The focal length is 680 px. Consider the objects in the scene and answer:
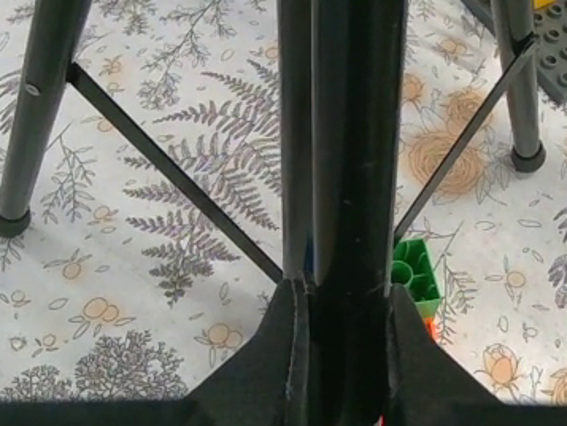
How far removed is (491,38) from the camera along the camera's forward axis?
0.420 meters

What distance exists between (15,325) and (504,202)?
25.1cm

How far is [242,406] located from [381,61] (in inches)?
1.94

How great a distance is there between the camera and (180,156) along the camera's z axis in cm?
37.8

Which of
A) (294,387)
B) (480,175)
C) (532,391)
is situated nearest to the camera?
(294,387)

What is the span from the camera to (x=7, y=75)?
409 mm

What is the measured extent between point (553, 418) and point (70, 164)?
369mm

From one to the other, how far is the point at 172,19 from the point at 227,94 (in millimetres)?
70

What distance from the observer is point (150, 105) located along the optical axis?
39.6 centimetres

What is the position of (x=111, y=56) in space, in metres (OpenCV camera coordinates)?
(-0.100, -0.092, 0.415)

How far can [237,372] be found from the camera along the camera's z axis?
3.73 inches

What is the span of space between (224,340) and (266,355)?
9.06 inches

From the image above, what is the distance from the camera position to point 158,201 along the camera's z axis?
0.365 metres

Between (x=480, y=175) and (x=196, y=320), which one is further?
(x=480, y=175)

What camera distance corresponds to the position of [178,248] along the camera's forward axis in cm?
35.0

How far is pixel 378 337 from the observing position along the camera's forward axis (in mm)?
113

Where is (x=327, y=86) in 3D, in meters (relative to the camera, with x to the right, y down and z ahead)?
(0.007, -0.018, 0.098)

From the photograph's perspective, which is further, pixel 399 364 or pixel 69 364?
pixel 69 364

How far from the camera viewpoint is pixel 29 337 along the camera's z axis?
12.97 inches

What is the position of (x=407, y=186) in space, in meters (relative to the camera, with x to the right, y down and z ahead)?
(0.068, -0.014, 0.367)

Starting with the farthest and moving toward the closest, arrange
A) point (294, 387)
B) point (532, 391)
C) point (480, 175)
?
point (480, 175)
point (532, 391)
point (294, 387)
